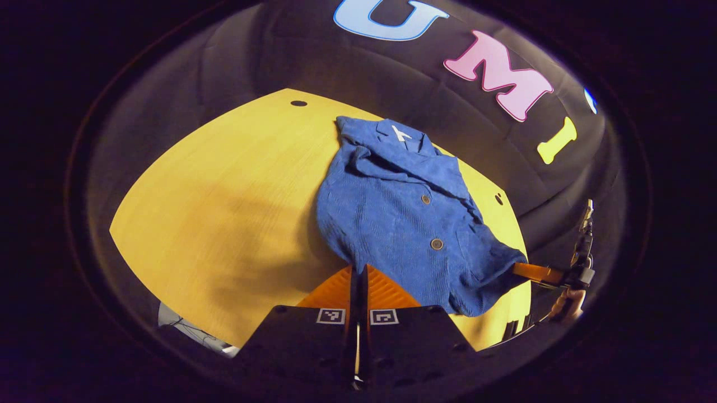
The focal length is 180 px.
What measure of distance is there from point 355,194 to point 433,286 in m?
0.180

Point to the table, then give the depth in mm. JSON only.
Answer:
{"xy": [223, 212], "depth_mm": 183}

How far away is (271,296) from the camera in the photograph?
14.7 centimetres

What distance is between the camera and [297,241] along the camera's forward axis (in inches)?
7.78

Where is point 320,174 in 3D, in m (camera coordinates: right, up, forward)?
(-0.060, 0.058, 0.278)

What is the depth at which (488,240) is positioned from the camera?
293 millimetres

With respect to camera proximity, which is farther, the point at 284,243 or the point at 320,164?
the point at 320,164

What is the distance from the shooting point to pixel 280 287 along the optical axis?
15.7cm

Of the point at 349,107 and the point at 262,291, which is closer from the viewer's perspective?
the point at 262,291

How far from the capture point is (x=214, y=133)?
252 millimetres

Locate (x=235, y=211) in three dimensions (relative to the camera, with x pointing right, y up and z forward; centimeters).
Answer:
(-15.8, -0.7, 19.1)

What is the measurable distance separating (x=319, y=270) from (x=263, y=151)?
0.243m

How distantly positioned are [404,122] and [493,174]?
1.385 ft

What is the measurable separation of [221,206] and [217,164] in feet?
0.317

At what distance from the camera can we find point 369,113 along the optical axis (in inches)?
20.29

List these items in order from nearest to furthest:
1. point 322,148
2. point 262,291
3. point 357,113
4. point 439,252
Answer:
1. point 262,291
2. point 439,252
3. point 322,148
4. point 357,113

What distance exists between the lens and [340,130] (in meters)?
0.369

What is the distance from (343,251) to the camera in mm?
180
